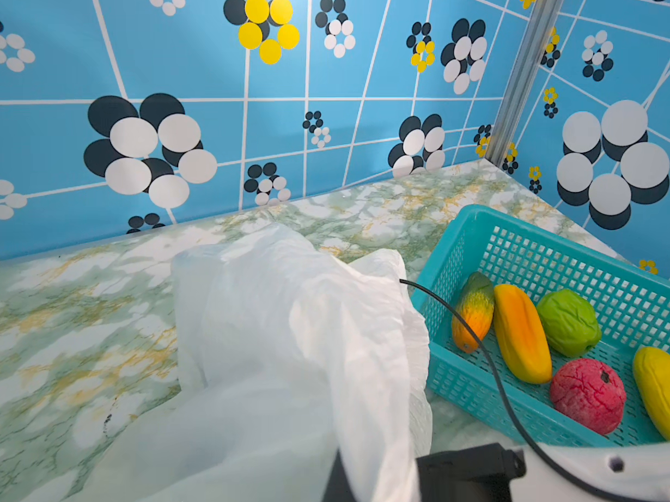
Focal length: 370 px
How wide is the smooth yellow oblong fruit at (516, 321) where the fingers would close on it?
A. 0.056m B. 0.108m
A.
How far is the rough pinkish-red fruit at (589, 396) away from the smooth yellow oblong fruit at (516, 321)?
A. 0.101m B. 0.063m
A.
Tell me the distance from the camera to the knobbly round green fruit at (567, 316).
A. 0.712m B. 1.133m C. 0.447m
C.
